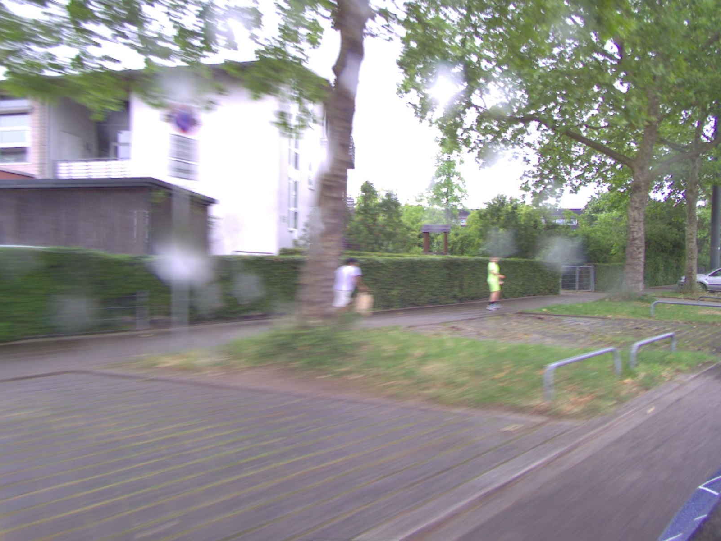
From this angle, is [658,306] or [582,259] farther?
[582,259]

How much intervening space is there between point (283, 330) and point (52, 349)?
152 inches

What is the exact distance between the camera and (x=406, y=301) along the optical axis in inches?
519

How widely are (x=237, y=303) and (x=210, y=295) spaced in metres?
0.66

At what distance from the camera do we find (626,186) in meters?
25.9

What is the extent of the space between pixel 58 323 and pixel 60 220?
3.70 metres

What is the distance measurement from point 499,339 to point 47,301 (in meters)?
7.82

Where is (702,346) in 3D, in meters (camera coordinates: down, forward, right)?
(1.40, 8.67, 6.54)

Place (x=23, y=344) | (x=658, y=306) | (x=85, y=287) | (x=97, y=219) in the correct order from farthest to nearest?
1. (x=658, y=306)
2. (x=97, y=219)
3. (x=85, y=287)
4. (x=23, y=344)

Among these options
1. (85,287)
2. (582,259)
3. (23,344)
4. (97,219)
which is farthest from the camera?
(582,259)

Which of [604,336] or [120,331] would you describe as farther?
[604,336]

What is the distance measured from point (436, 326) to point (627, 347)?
3.58 meters

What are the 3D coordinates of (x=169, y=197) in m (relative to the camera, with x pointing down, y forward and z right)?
(-1.65, 10.48, -4.51)

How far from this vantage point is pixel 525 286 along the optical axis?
57.7ft

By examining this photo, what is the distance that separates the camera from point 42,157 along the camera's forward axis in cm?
1908

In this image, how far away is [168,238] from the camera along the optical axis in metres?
10.5

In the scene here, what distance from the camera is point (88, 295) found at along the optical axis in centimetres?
778

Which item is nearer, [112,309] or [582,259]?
[112,309]

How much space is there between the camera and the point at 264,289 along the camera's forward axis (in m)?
10.0

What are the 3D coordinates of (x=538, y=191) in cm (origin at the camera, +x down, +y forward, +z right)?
(-405, 2400, 953)

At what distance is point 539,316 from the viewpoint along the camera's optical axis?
39.0 ft

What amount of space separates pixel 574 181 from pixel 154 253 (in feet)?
77.0

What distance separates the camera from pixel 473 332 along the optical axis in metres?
9.24
